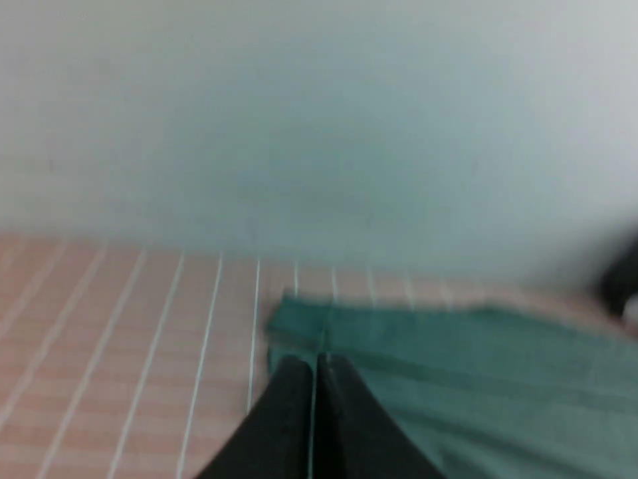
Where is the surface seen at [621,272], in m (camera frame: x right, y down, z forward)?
(0.325, 0.036, 0.658)

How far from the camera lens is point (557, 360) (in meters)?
0.511

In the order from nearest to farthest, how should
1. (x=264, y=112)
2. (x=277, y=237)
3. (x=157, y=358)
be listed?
(x=157, y=358) → (x=264, y=112) → (x=277, y=237)

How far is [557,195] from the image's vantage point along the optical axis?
0.599 m

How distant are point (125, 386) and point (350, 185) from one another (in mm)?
275

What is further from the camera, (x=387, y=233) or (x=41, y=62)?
(x=387, y=233)

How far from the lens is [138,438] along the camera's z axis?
37.6cm

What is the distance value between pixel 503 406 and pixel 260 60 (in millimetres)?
332

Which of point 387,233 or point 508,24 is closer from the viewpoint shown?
point 508,24

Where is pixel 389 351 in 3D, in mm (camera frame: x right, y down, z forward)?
(59, 94, 506)

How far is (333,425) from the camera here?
8.9 cm

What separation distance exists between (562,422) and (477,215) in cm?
22.2

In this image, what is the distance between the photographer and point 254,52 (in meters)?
0.487

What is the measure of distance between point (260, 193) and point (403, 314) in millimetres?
176

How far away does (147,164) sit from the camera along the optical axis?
542 mm

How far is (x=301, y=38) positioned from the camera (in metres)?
0.483

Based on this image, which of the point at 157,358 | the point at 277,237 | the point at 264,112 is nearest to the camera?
the point at 157,358

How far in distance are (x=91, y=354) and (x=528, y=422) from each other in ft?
1.064

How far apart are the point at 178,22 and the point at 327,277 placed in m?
0.273

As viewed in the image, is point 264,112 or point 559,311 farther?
point 559,311

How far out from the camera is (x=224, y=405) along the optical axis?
417 mm

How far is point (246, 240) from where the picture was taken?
0.597m

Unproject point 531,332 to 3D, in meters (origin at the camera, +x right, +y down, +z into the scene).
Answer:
(0.192, 0.084, 0.546)
